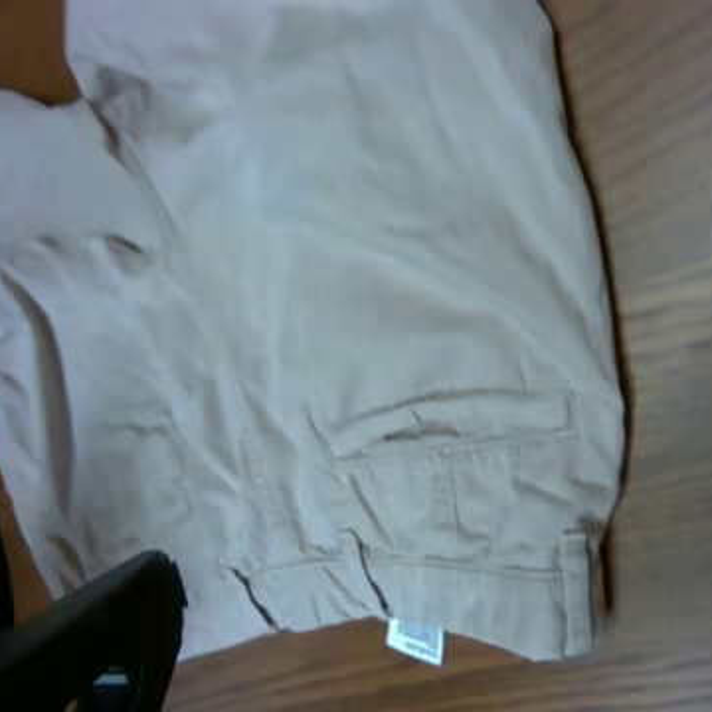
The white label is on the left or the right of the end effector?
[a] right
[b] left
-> [b] left
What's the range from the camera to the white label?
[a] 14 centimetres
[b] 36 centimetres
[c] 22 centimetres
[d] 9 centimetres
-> [b] 36 centimetres
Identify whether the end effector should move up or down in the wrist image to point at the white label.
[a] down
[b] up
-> [a] down
